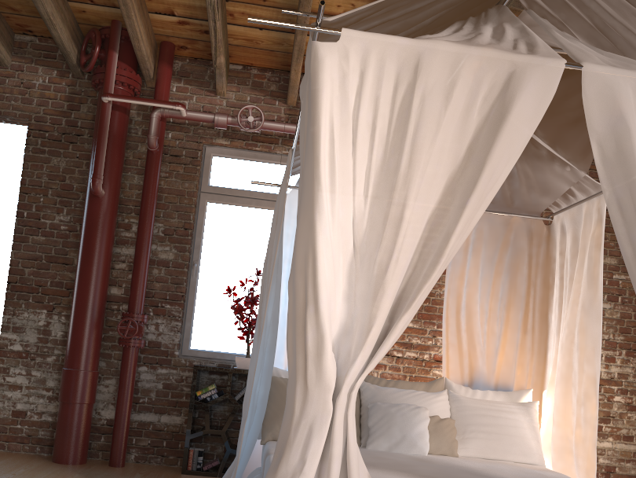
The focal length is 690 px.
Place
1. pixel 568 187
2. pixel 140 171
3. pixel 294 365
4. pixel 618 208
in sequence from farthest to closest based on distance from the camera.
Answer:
pixel 140 171 > pixel 568 187 > pixel 618 208 > pixel 294 365

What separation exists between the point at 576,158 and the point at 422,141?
192 centimetres

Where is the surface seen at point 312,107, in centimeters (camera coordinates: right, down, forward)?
(-2, -43, 234)

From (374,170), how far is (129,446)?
399 cm

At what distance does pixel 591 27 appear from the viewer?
303 cm

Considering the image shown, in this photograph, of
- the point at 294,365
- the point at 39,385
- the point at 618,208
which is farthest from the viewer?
the point at 39,385

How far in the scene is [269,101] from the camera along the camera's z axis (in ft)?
19.7

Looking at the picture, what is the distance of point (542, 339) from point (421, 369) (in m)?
1.38

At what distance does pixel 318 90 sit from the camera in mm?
2328

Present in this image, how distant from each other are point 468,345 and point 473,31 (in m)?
2.27

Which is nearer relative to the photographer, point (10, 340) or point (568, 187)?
point (568, 187)

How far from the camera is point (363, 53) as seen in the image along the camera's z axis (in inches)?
94.4

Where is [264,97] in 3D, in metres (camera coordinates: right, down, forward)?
(-0.46, -1.18, 6.02)

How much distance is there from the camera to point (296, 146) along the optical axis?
12.3 feet

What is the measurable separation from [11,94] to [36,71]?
28 centimetres

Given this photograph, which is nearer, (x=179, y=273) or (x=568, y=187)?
(x=568, y=187)

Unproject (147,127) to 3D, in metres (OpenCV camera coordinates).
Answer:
(-1.42, -0.91, 5.88)

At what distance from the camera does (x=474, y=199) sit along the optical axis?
232 centimetres

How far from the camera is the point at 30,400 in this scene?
5.45 meters

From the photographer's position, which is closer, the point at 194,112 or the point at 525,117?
the point at 525,117

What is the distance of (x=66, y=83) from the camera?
5.88 m

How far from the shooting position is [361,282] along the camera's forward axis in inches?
92.0

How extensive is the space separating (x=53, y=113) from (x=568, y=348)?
4394mm
